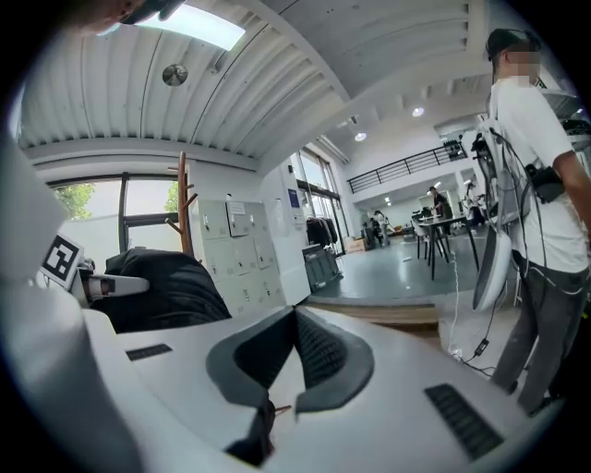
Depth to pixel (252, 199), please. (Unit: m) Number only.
2.34

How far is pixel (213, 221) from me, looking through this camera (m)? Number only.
1.37

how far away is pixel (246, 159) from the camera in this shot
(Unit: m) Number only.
2.23

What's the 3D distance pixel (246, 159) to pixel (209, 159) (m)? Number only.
0.68

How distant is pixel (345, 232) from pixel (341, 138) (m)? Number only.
4.41

